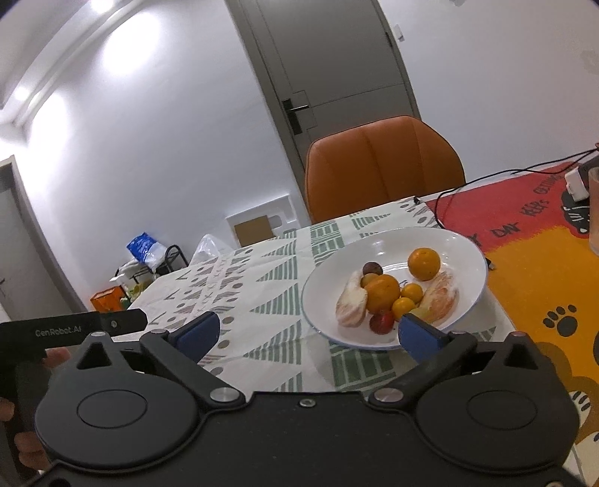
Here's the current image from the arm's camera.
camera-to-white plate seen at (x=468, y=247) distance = 0.28 meters
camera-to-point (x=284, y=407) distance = 0.05 meters
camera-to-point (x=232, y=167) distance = 1.70 meters
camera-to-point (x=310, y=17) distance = 1.27 meters
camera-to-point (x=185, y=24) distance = 1.27 meters
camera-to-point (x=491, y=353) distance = 0.07 meters
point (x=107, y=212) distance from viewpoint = 1.83 meters
